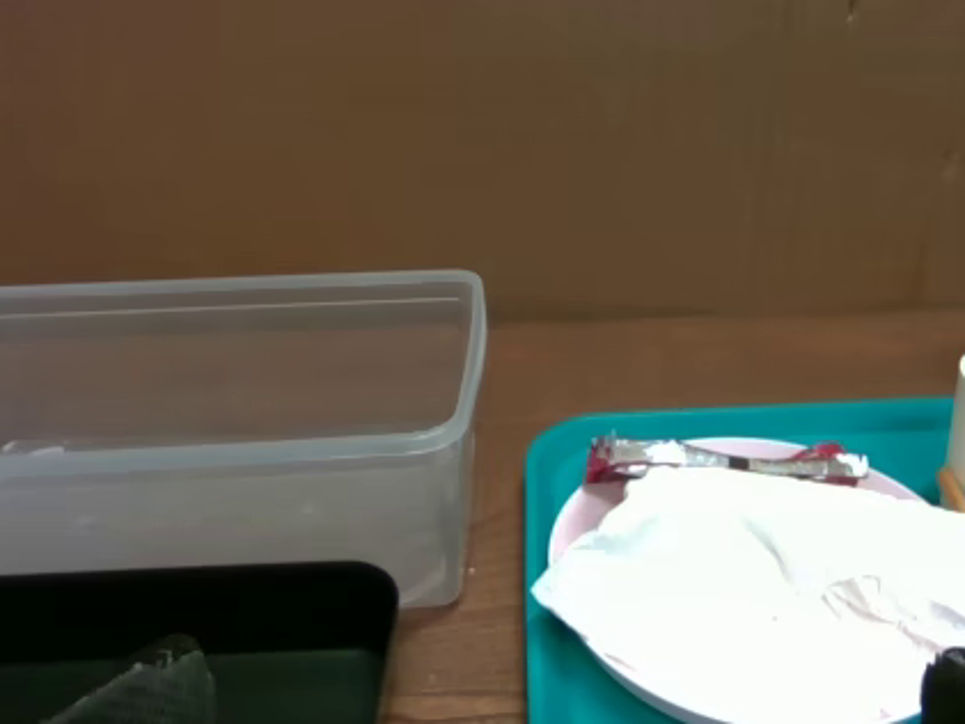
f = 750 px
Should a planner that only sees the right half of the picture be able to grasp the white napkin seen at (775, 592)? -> yes
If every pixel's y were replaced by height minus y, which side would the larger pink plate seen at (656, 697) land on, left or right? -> right
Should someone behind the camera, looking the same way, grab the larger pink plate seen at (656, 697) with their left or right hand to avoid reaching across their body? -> right
